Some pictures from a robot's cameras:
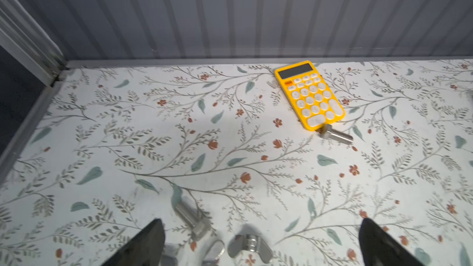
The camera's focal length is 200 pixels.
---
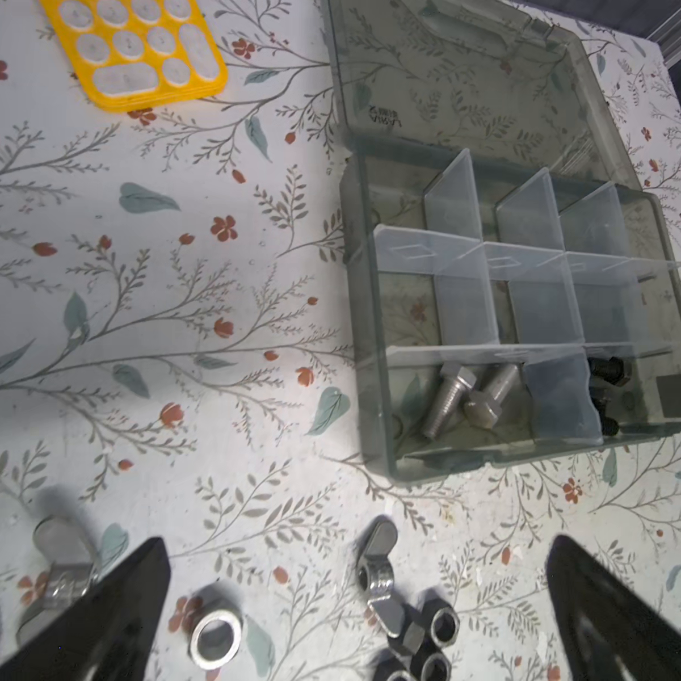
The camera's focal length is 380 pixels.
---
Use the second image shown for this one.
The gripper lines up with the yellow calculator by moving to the left.
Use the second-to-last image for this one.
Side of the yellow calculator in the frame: right.
